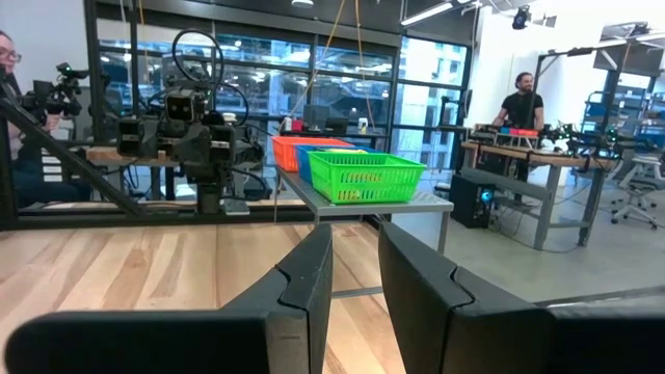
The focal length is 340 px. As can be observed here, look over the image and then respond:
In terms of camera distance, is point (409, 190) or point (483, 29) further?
point (483, 29)

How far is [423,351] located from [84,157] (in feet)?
6.07

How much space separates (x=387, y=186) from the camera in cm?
47.8

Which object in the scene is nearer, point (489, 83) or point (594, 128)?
point (594, 128)

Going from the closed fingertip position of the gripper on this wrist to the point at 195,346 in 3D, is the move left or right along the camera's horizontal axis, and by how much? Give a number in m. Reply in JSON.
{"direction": "left", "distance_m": 0.024}

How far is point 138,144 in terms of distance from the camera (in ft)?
1.78

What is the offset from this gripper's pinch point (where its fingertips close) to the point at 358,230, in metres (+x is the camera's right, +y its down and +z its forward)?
(0.054, 0.083, 0.662)

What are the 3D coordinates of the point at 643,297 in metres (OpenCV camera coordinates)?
(2.111, 0.757, 2.268)

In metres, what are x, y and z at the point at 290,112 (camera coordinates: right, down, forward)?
(-0.491, -0.896, 4.209)

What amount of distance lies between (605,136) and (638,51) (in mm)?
1533

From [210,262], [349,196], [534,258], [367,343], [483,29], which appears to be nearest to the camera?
[367,343]

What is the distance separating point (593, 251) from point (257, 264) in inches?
139.37

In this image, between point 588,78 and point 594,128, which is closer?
point 594,128

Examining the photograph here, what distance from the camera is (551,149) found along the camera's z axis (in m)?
3.21

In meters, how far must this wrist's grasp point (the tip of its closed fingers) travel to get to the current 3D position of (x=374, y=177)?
0.36

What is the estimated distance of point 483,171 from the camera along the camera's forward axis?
3.57 meters

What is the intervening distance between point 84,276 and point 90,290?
45 mm

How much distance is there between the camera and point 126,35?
3377mm

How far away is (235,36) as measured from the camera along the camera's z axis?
3952 millimetres

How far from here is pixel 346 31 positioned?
4214 millimetres

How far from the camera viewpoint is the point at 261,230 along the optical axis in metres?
0.72

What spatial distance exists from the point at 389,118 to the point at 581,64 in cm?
216.4

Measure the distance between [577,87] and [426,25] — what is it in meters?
1.91

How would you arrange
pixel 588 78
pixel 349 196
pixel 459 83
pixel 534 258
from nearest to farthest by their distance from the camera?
pixel 349 196, pixel 534 258, pixel 588 78, pixel 459 83

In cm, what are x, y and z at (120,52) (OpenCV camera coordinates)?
(-205.0, -129.6, 328.7)

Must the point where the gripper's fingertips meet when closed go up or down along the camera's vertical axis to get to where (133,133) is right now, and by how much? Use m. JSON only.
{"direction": "up", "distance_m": 0.102}

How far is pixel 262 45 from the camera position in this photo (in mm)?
4035
